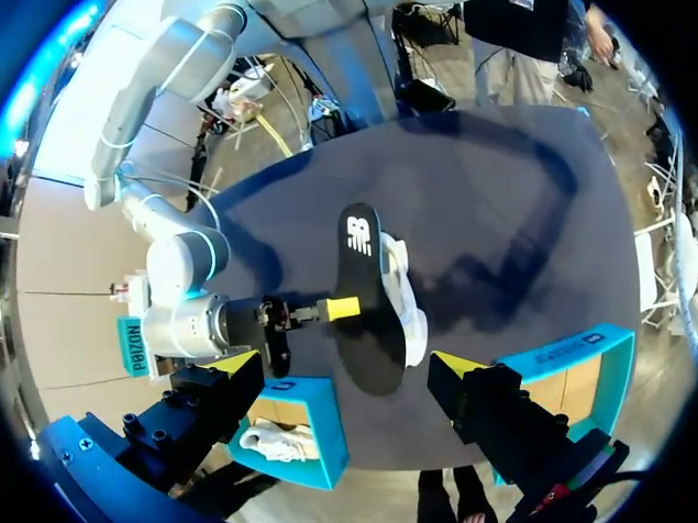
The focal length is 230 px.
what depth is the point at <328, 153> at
about 606 millimetres
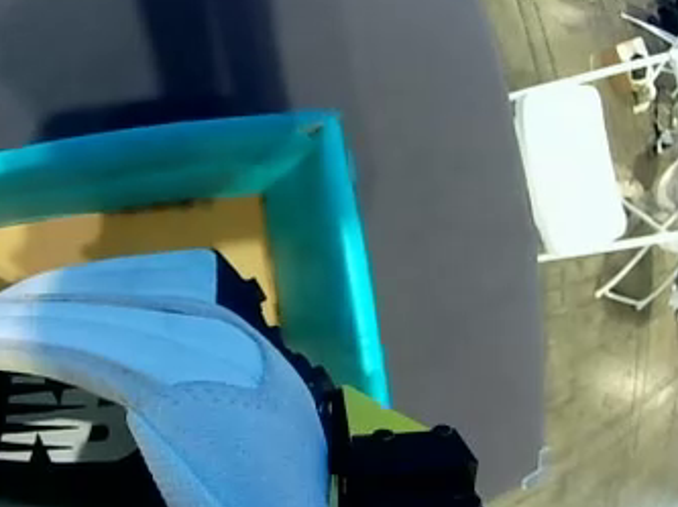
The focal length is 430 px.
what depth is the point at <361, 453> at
about 90 millimetres
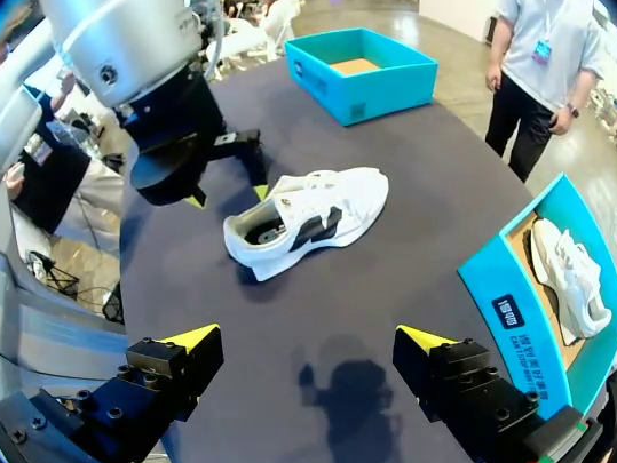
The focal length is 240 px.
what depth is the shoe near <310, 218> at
about 339 millimetres
